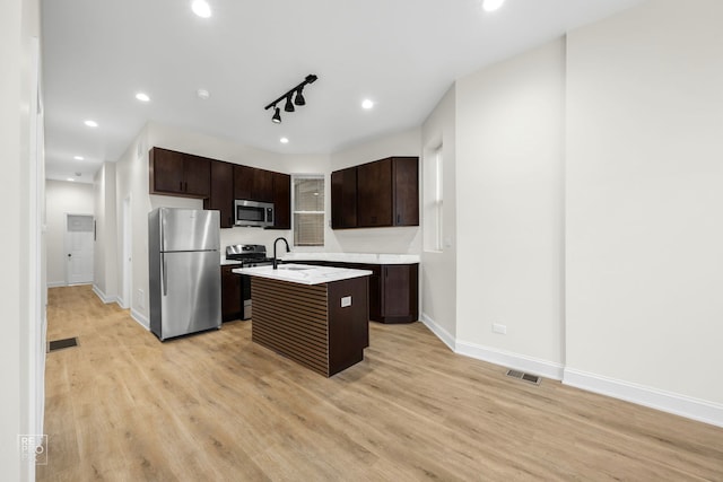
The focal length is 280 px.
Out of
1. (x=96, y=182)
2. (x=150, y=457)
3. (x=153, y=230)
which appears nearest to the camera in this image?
(x=150, y=457)

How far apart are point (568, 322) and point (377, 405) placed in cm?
176

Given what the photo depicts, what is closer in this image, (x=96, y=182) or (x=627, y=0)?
(x=627, y=0)

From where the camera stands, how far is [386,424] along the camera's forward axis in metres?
1.89

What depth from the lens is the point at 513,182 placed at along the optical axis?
2.70 m

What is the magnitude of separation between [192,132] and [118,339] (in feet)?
10.1

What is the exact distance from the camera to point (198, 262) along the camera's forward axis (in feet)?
12.5

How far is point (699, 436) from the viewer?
177 cm

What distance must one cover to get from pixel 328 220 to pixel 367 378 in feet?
11.5

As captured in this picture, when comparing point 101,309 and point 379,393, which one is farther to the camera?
point 101,309

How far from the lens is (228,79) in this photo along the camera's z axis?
117 inches

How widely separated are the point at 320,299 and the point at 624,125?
112 inches

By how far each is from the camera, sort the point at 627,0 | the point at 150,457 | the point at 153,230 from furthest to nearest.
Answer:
the point at 153,230 → the point at 627,0 → the point at 150,457

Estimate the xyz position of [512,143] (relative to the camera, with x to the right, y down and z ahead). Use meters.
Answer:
(1.46, -0.94, 2.71)

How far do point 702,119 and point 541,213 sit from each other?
111cm

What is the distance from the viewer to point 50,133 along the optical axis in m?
4.45

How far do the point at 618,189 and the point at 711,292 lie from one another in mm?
893

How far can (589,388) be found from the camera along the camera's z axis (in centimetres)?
228

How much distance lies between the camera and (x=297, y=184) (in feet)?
18.8

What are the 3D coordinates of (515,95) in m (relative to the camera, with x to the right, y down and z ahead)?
(1.48, -1.40, 2.69)

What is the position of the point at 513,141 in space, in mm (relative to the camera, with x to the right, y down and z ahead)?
(1468, -960, 2699)

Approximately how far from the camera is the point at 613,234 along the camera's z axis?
2.22 m

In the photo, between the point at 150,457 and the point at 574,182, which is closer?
the point at 150,457
